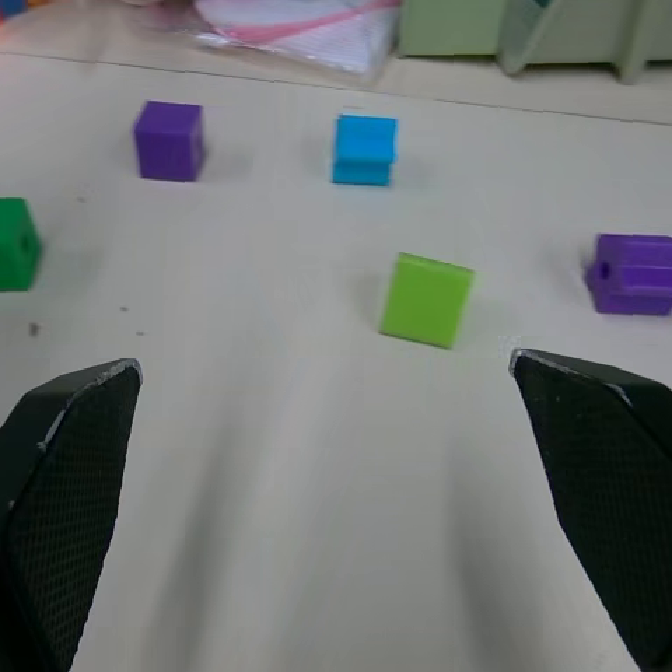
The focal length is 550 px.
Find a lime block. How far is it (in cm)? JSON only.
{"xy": [427, 297], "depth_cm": 20.5}
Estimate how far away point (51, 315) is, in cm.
22.3
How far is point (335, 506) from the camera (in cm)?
17.1
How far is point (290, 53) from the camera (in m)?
0.36
